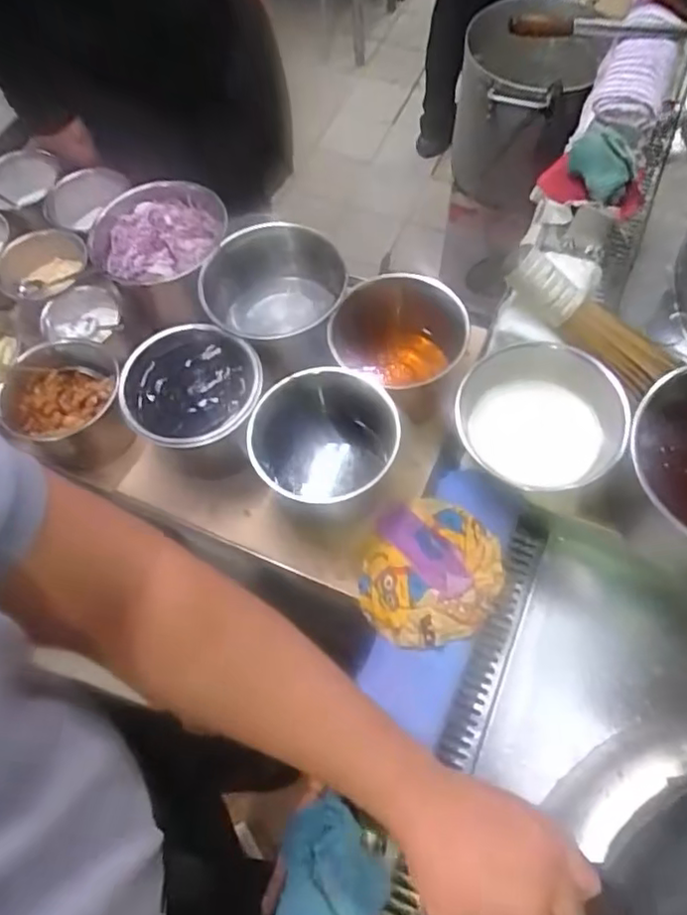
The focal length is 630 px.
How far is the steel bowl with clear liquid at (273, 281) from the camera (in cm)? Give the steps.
Edges: (198, 281), (347, 281)
True size ~ 18.3 cm
Size in pixels = 347 - 198 = 149 px
Distance = focal length * true size / size in pixels = 630 * 18.3 / 149 = 77.4 cm
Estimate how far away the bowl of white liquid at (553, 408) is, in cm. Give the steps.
Edges: (454, 417), (631, 417)
True size ~ 19.6 cm
Size in pixels = 631 - 454 = 177 px
Distance = focal length * true size / size in pixels = 630 * 19.6 / 177 = 69.8 cm
